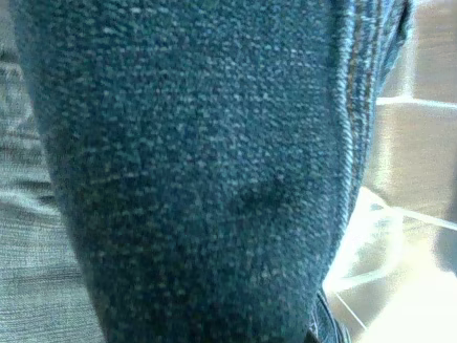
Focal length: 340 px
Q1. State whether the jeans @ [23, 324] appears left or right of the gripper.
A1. Left

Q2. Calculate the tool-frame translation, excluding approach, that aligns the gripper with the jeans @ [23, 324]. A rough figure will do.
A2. 13 cm left; 11 cm down

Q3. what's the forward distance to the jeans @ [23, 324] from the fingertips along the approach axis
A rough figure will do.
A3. 9 cm

